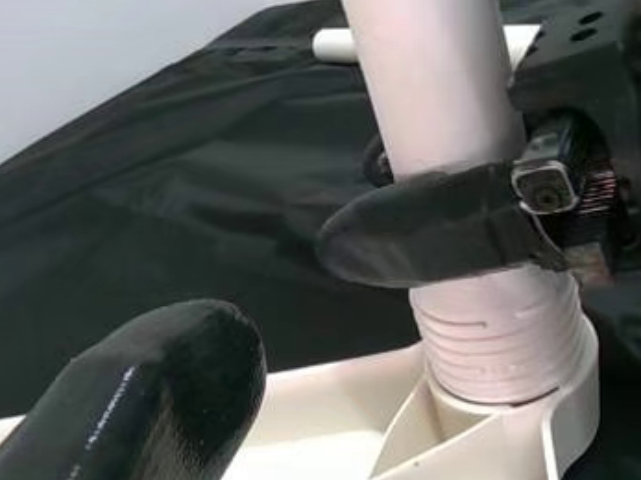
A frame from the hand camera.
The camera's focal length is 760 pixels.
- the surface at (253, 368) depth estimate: 97 millimeters
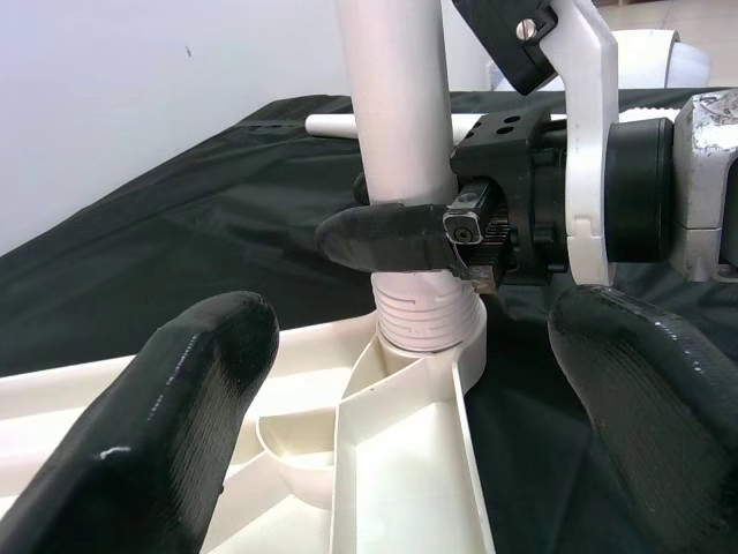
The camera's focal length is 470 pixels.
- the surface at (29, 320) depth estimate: 328 millimeters
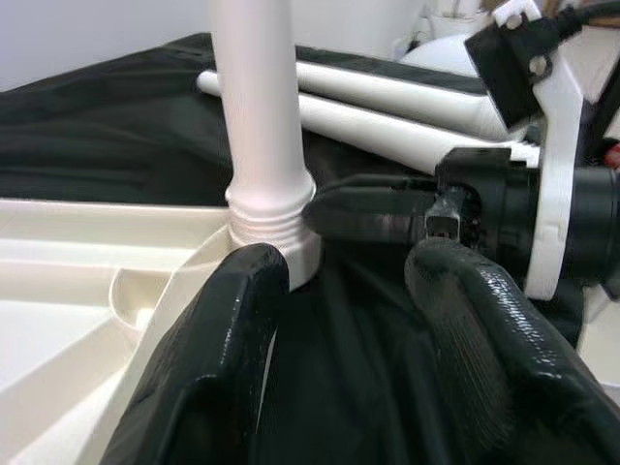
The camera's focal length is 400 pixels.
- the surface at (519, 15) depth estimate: 128 millimeters
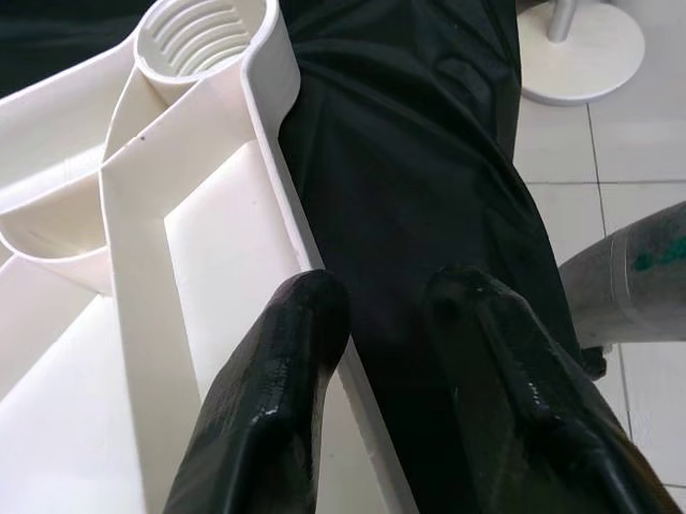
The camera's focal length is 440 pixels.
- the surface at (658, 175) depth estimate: 812 millimeters
